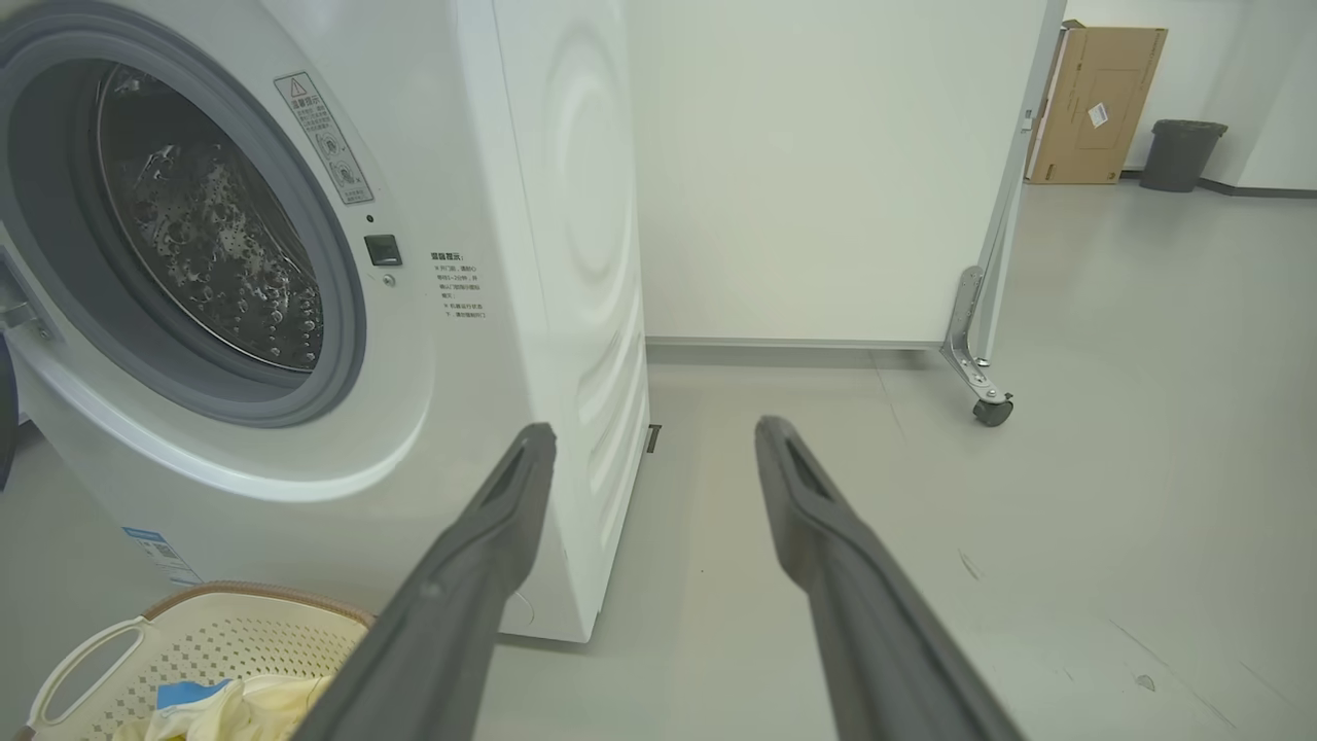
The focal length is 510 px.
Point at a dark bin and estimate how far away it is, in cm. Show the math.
Pixel: (1181, 137)
Edges: (1151, 148), (1207, 161)
Apparent size = sqrt((1207 - 1151)**2 + (161 - 148)**2) = 57 px
True size ~ 23.7 cm
Depth = focal length * true size / apparent size = 510 * 23.7 / 57 = 212.1 cm
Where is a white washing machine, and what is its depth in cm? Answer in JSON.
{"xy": [317, 181], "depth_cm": 34.0}
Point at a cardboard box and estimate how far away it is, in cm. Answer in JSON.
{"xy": [1104, 60], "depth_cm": 214.0}
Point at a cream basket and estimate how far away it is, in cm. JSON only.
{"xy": [235, 629], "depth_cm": 53.2}
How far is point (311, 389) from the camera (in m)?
0.439
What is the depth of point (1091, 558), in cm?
65.0
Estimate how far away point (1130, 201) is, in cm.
206.2
